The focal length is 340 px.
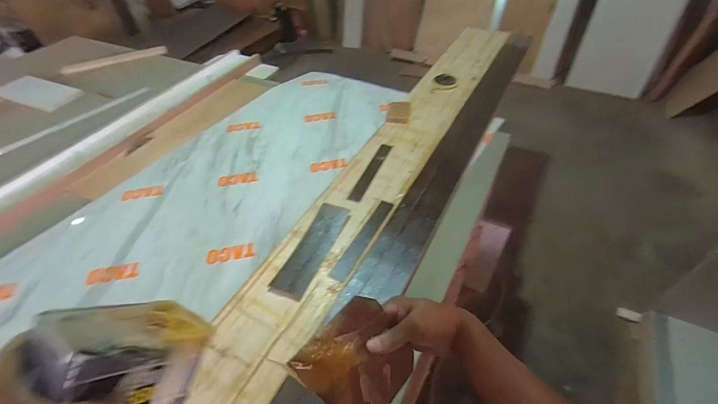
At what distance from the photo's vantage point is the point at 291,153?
3.642 ft

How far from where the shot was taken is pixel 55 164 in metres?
1.102

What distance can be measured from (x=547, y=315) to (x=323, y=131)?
1.298 metres

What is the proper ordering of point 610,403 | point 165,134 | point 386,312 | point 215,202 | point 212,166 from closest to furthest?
point 386,312
point 215,202
point 212,166
point 165,134
point 610,403

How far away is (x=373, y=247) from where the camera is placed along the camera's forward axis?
0.796m

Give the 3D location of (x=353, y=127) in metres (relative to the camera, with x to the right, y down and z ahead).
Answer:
(-0.018, -0.259, 1.186)

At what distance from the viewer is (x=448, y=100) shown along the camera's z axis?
1274mm

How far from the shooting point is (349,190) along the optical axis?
0.938 metres

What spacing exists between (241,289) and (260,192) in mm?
315

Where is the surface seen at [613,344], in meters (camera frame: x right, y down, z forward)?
(1.034, 0.577, 1.393)

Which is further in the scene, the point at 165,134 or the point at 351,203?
the point at 165,134

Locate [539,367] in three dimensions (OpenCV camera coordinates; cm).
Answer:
(77.8, 71.5, 147.8)

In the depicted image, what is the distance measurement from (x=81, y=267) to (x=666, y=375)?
1.867 m

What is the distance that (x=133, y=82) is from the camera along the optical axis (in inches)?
68.25

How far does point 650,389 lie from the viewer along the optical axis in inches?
48.89

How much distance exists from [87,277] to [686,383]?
186.0cm

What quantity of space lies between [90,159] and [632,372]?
210.3 centimetres

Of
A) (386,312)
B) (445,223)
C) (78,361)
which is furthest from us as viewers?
(445,223)

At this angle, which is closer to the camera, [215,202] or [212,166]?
[215,202]

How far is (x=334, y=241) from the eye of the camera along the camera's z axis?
0.819 metres

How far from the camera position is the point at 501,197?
6.572 feet

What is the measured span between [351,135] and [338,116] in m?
0.142
